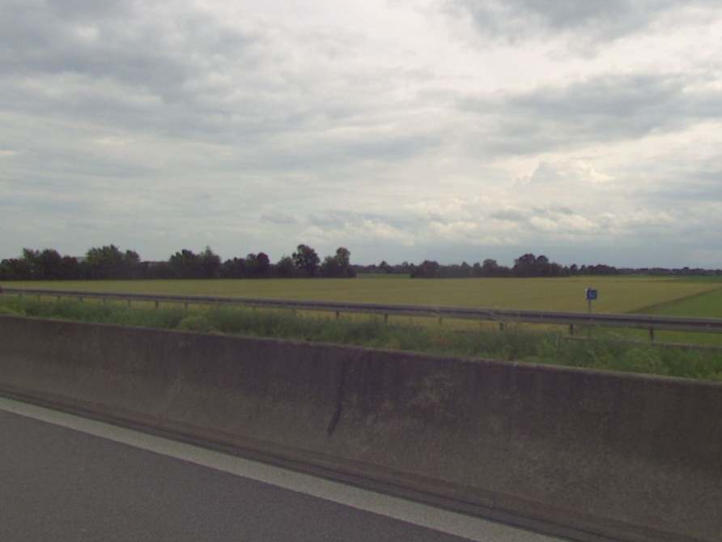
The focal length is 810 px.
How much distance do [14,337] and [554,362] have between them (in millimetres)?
7069

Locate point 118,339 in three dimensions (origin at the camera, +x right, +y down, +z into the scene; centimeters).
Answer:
(-241, 65, 806)

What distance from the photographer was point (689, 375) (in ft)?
15.3

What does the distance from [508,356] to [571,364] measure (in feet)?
3.40

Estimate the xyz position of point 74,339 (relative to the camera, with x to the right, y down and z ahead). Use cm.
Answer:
(-306, 70, 864)

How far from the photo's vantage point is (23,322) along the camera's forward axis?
949 cm

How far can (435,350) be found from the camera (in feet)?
19.2

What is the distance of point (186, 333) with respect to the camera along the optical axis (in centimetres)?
791

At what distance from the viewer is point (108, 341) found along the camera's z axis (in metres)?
8.18

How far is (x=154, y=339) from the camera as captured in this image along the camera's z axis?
7708mm

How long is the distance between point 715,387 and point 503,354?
1746 mm

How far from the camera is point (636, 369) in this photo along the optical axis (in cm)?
468

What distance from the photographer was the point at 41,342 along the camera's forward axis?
9111 mm

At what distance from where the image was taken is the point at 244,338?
7.43 m

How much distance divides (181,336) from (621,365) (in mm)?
4090

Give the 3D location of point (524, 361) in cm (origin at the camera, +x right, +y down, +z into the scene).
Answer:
(113, 60, 557)

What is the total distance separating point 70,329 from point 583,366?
5.99 metres
